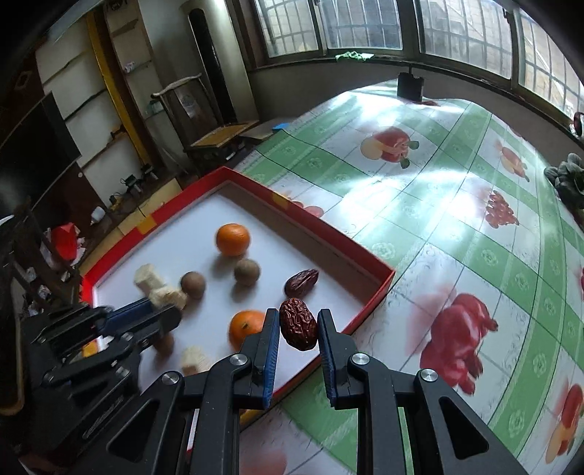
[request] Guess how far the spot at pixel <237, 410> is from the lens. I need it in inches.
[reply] Roughly 2.5 in.
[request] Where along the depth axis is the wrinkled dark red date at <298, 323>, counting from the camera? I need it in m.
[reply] 0.111 m.
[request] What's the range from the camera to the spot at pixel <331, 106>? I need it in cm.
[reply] I'd say 34.1 cm.
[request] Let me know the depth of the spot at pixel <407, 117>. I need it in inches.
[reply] It's about 11.6 in away.
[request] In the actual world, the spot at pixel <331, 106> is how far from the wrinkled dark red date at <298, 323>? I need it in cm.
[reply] They're about 39.6 cm apart.
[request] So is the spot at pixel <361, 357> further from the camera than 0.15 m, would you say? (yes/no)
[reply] No.
